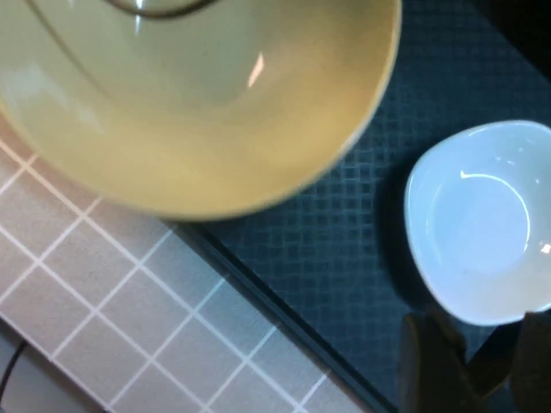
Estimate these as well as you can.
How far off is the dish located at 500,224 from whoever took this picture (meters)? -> approximately 0.370 m
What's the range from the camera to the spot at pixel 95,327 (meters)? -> approximately 0.342 m
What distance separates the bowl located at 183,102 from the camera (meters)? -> approximately 0.343 m
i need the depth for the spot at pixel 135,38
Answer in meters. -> approximately 0.345 m
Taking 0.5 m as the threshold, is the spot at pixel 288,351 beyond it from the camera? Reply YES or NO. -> NO
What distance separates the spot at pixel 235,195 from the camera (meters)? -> approximately 0.287 m
